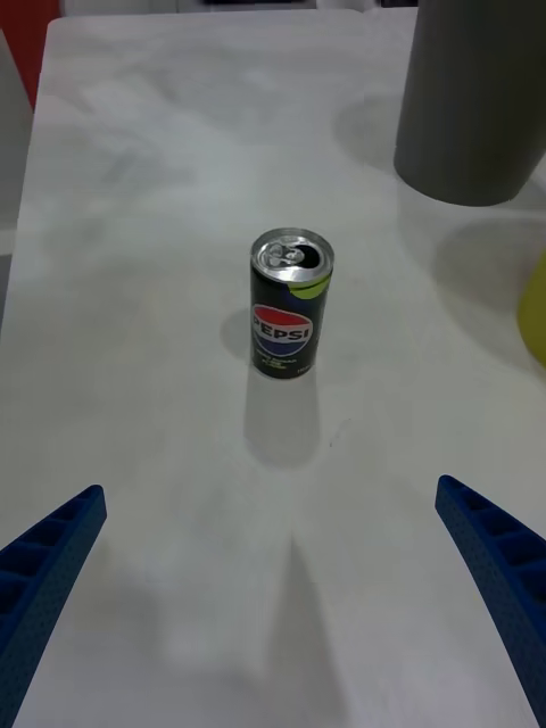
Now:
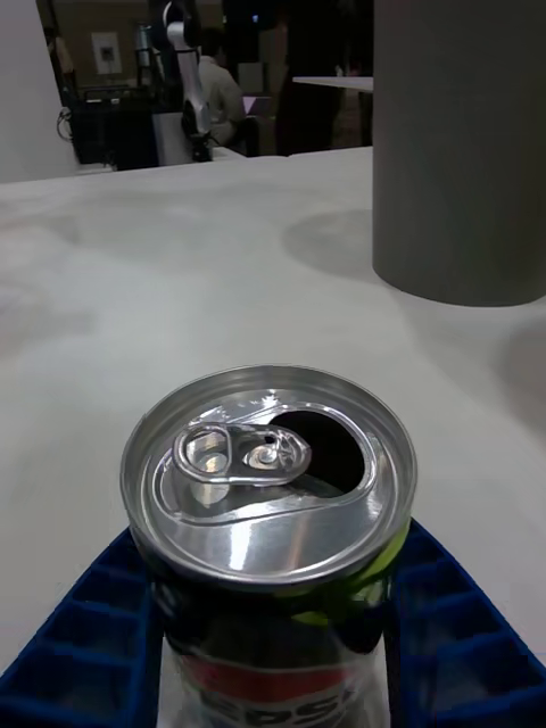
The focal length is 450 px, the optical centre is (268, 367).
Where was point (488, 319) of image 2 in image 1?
[454, 216]
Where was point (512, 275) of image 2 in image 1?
[479, 188]
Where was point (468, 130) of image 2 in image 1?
[464, 80]
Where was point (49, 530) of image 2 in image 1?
[181, 292]
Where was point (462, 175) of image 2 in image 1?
[456, 111]
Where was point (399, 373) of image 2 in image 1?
[378, 243]
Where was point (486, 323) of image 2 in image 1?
[450, 219]
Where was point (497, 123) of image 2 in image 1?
[484, 79]
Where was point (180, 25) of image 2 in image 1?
out of view
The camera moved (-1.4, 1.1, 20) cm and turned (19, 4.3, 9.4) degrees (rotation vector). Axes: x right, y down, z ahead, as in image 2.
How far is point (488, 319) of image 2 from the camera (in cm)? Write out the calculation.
In image 1: (454, 216)
Lens distortion: small
With the camera's turn undone = (454, 216) rotated by (-19, -4.3, -9.4) degrees = (393, 349)
Parallax in x = 393 − 488 = -95 px
Pixels from centre = 393 − 268 = 125 px
Depth = (focal length × move right − pixels from centre × move ahead) ÷ parallax = (450 × (-1.4) − 125 × 20) ÷ (-95) = (-630 − 2500) ÷ (-95) = -3130 ÷ (-95) = 32.9 cm
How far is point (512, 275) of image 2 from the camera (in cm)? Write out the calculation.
In image 1: (479, 188)
Lens distortion: small
With the camera's turn undone = (479, 188) rotated by (-19, -4.3, -9.4) degrees = (408, 323)
Parallax in x = 408 − 512 = -104 px
Pixels from centre = 408 − 268 = 140 px
Depth = (focal length × move right − pixels from centre × move ahead) ÷ parallax = (450 × (-1.4) − 140 × 20) ÷ (-104) = (-630 − 2800) ÷ (-104) = -3430 ÷ (-104) = 33.0 cm
